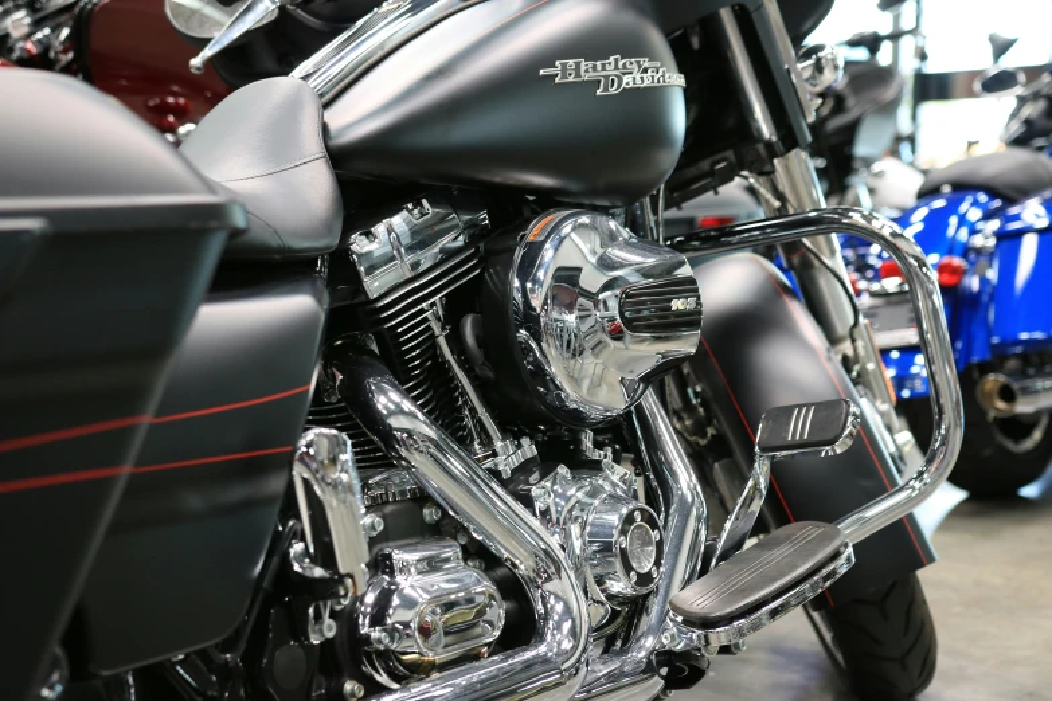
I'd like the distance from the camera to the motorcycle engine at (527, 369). 1.708 m
